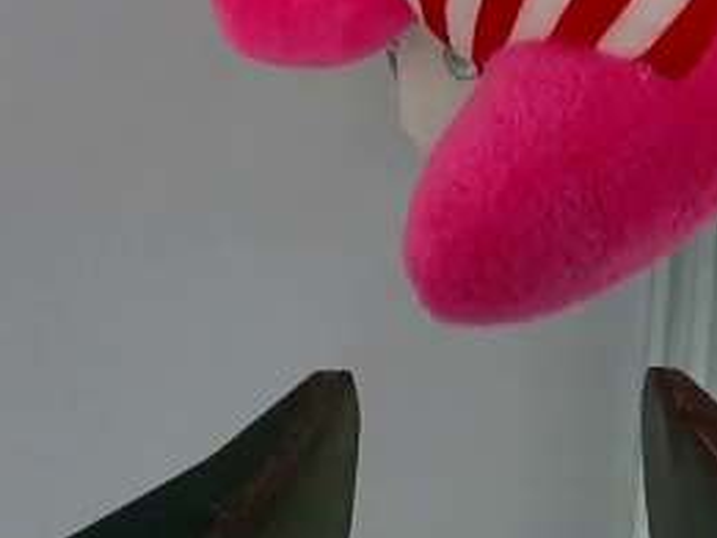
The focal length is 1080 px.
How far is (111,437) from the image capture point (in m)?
0.339

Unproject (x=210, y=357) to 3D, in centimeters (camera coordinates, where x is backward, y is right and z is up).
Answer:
(-36.6, -4.8, -2.9)

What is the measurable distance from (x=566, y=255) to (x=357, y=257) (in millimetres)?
297

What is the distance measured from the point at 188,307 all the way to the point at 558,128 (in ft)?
0.830

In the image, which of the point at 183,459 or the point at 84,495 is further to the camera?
the point at 183,459

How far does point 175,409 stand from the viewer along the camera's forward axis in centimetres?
35.6

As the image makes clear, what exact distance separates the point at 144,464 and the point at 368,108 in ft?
0.513

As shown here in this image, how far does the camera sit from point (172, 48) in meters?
0.347

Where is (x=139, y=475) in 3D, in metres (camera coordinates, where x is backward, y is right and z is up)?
(-0.347, -0.067, -0.064)

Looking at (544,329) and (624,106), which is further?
(544,329)

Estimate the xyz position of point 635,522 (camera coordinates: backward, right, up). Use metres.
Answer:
(-0.594, 0.156, -0.143)

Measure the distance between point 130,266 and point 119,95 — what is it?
5.2 centimetres

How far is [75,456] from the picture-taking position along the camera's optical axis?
33.0 centimetres

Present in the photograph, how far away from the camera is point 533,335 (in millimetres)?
513

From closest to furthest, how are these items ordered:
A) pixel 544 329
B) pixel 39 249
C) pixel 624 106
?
pixel 624 106
pixel 39 249
pixel 544 329

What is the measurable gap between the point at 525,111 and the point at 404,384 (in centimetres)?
32.8

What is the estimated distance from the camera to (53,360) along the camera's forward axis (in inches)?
12.70

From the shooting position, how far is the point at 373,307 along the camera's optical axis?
1.393ft

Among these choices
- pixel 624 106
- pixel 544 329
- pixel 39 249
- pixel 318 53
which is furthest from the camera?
pixel 544 329

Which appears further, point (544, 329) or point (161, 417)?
point (544, 329)

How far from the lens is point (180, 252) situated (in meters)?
0.353

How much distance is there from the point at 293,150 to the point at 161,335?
3.27 inches

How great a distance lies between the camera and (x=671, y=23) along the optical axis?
0.369 ft
